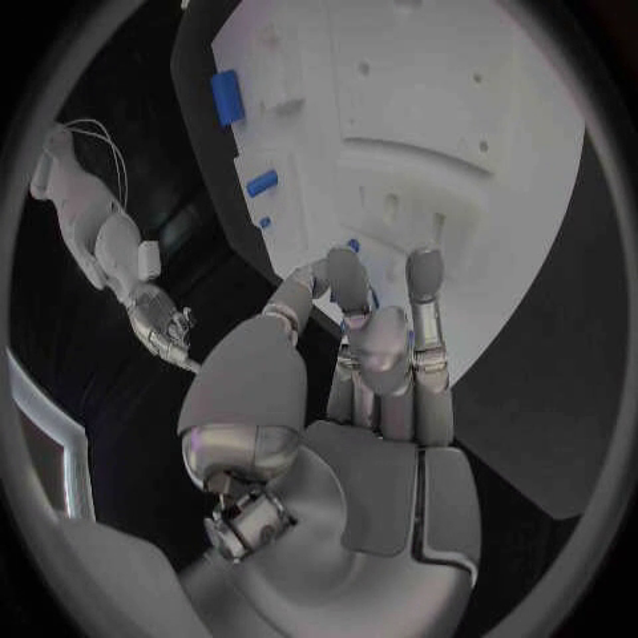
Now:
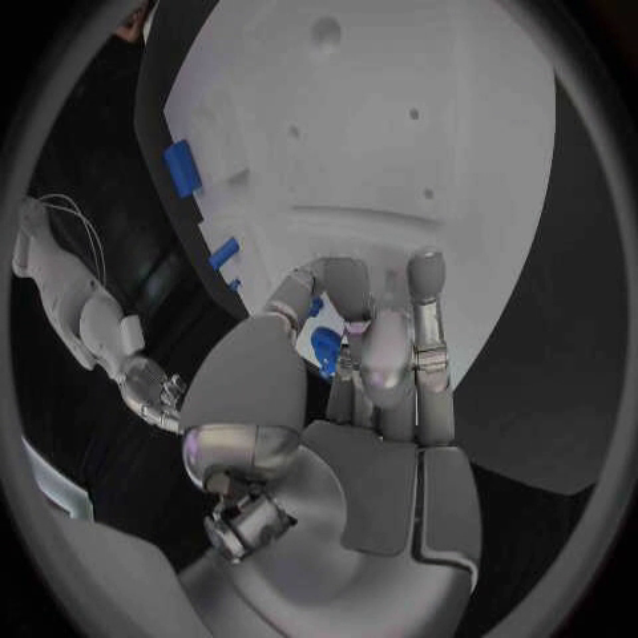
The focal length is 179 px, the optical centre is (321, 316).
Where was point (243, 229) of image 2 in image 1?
[286, 161]
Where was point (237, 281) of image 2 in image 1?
[266, 219]
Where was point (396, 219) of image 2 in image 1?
[450, 167]
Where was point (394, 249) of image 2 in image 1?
[446, 191]
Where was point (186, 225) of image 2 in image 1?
[217, 164]
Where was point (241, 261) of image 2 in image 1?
[276, 195]
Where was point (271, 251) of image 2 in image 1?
[312, 187]
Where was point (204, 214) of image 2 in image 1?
[240, 149]
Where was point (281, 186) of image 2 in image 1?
[337, 118]
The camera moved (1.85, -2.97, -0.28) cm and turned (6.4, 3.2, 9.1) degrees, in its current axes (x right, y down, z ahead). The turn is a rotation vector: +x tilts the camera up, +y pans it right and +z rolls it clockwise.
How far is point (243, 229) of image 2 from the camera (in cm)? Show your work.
Same point in image 1: (286, 161)
Lens distortion: too large to triangulate
Depth ≈ 17.0 cm
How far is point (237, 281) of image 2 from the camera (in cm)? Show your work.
Same point in image 1: (266, 219)
Lens distortion: too large to triangulate
Depth ≈ 25.2 cm
